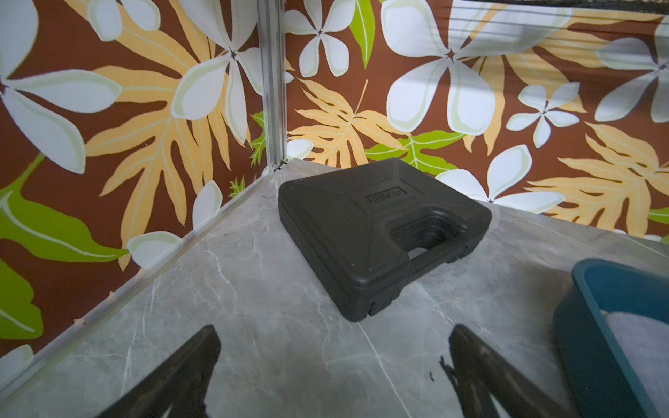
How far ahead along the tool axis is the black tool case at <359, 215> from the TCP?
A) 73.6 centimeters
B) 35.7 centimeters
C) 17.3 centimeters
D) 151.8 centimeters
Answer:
C)
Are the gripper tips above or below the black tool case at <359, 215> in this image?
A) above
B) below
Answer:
B)
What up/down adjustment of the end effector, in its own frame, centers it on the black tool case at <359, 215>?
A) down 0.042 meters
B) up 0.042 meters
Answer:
A)
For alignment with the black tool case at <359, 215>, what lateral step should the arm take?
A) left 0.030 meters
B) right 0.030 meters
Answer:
B)
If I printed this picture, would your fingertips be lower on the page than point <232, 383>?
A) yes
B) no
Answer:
B)
